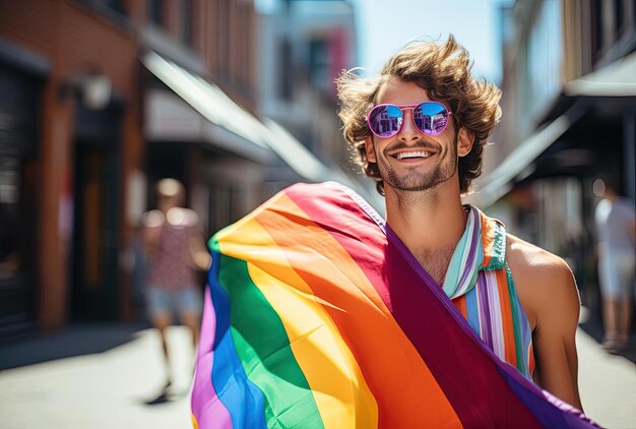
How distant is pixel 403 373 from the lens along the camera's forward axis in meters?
2.28

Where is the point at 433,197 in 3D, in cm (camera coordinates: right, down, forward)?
(37, -5, 254)

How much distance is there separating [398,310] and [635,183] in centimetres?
1095

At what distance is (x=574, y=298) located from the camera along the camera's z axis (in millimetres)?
2270

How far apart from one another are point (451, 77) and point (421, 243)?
539 mm

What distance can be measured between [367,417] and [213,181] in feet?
61.1

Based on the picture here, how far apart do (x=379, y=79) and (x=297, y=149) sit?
18.3 m

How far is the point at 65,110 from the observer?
11.8m

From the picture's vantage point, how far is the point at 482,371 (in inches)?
87.2

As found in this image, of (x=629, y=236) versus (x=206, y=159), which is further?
(x=206, y=159)

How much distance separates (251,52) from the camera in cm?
2395

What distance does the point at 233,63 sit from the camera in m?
21.9

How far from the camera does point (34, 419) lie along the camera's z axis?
607cm

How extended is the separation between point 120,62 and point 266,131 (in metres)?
4.95

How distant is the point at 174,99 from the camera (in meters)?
13.9

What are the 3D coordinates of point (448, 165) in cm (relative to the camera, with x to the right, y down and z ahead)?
(42, -16, 255)

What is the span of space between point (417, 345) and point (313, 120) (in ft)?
129

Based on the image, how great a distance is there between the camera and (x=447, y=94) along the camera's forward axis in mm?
2541

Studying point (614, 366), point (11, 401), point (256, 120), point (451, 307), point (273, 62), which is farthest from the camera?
point (273, 62)

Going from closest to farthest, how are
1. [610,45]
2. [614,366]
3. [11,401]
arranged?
[11,401]
[614,366]
[610,45]

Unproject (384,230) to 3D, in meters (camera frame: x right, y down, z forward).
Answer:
(0.22, 0.05, 2.59)

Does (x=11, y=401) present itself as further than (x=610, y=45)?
No

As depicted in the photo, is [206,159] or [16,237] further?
[206,159]
